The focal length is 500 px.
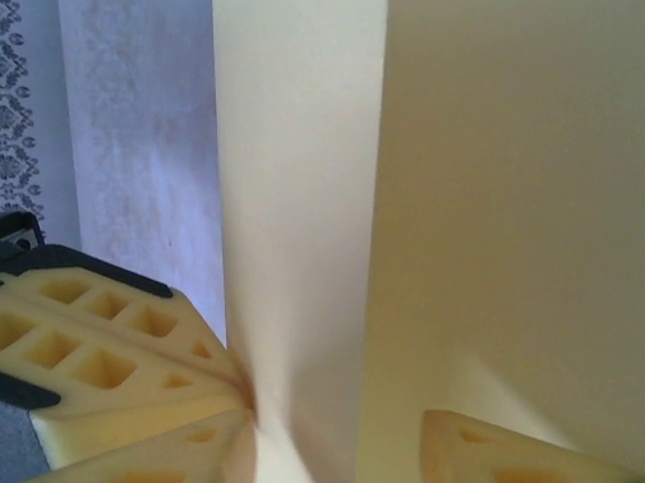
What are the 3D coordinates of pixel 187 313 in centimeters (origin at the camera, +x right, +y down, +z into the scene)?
(-3.4, 1.8, 12.7)

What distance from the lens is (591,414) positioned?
0.088 meters

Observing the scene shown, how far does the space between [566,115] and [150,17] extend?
0.874ft

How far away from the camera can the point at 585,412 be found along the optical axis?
0.291 ft

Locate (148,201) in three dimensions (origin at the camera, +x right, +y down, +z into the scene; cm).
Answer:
(-11.5, -2.7, 33.6)

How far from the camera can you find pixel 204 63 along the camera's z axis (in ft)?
0.729

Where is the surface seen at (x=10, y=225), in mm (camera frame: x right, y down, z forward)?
(-100, -5, 162)

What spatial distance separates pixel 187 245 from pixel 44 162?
0.463 m

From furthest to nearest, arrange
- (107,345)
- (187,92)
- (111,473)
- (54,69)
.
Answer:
(54,69) > (187,92) > (107,345) > (111,473)

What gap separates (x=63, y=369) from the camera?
101mm

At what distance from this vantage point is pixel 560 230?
8.6 cm

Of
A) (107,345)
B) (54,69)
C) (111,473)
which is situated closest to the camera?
(111,473)

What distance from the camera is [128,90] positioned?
0.345 m

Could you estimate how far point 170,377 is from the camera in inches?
4.21

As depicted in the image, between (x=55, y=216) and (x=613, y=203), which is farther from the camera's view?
(x=55, y=216)

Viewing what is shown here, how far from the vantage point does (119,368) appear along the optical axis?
0.109 m

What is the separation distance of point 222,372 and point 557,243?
0.075 metres

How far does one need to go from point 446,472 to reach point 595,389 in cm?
3.3

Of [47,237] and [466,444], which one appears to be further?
[47,237]

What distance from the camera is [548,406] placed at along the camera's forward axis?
9.3 cm

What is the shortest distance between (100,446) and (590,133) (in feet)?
0.339

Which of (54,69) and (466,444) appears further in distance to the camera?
(54,69)
